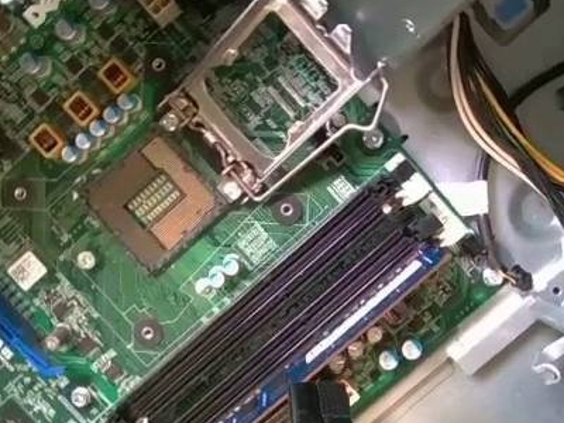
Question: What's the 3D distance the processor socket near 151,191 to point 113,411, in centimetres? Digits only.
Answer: 9.2

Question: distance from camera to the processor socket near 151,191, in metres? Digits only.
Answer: 0.220

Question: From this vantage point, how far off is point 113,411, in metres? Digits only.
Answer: 0.224

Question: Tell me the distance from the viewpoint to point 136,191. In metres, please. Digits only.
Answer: 0.217

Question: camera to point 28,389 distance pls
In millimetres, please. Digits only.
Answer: 224

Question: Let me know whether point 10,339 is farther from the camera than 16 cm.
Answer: yes

